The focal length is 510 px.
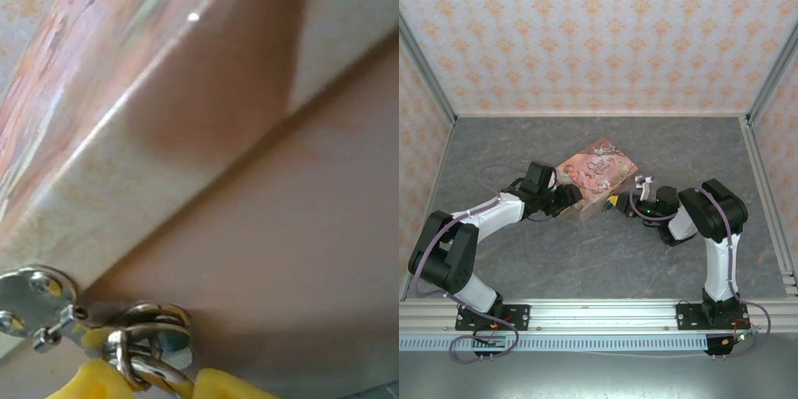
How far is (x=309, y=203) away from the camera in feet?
0.222

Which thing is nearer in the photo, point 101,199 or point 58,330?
point 101,199

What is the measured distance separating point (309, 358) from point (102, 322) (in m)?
0.042

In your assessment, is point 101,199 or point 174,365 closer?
point 101,199

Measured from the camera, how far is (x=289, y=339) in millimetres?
96

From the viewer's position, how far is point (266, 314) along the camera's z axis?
9.0cm

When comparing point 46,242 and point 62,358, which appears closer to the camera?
point 46,242

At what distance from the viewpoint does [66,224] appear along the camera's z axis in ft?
0.229

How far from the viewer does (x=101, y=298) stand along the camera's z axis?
3.49 inches

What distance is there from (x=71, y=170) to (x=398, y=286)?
2.06 inches

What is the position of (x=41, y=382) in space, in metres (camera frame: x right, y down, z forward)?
(-0.038, 0.044, 0.119)

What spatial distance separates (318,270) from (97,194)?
0.036 m

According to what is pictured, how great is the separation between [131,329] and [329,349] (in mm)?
38

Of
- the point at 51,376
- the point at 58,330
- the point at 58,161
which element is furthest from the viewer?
the point at 51,376

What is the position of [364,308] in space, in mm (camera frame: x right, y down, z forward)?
(27, 18, 85)

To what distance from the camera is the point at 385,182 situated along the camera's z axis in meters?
0.064

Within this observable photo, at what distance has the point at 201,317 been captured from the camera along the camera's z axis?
0.303 ft

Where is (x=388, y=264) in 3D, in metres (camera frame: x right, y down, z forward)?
(0.027, 0.010, 0.076)

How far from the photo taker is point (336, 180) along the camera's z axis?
6.5cm

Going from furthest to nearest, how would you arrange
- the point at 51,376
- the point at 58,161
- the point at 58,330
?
the point at 51,376 > the point at 58,330 > the point at 58,161

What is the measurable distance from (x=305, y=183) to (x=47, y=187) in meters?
0.033

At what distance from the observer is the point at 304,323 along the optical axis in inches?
3.58

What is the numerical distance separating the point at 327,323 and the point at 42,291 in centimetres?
4.9
